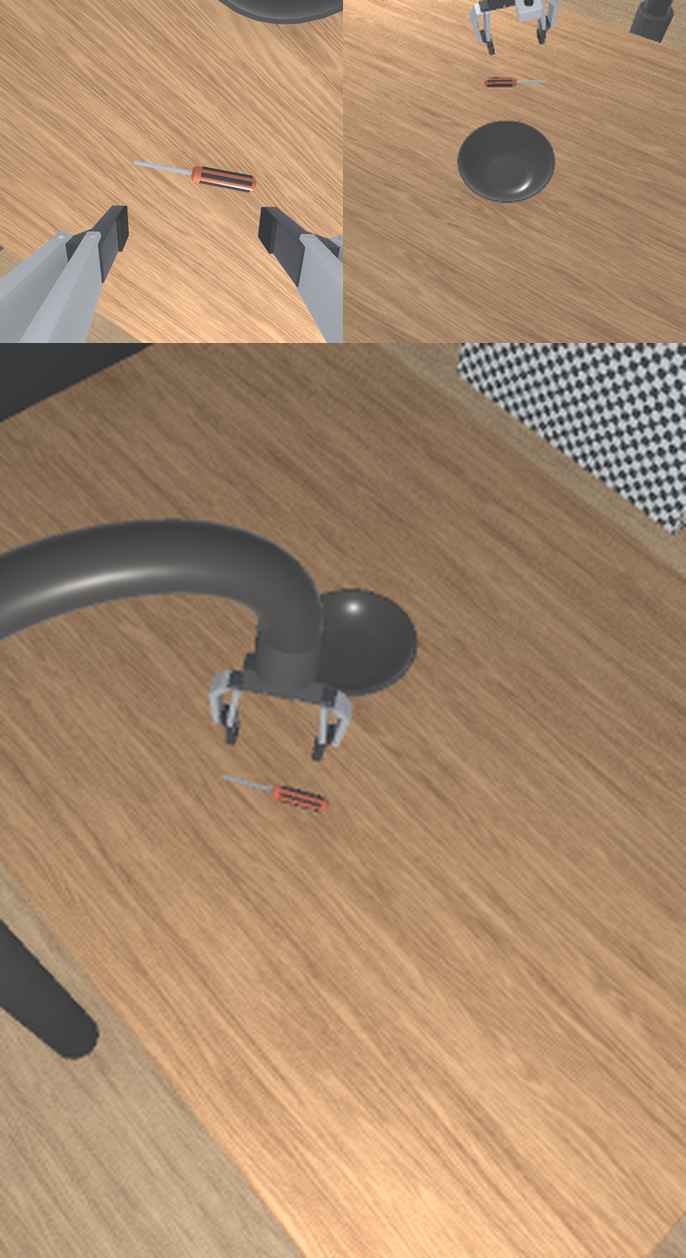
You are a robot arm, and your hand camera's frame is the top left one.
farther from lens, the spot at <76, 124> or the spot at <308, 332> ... The spot at <308, 332>.
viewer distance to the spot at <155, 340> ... 0.367m.
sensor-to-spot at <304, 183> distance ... 0.235m.
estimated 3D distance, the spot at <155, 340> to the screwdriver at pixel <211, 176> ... 0.325m.
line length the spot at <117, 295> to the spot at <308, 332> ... 0.288m.
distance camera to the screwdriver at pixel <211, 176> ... 0.226m.
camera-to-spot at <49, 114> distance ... 0.247m.
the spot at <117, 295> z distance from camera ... 0.340m.
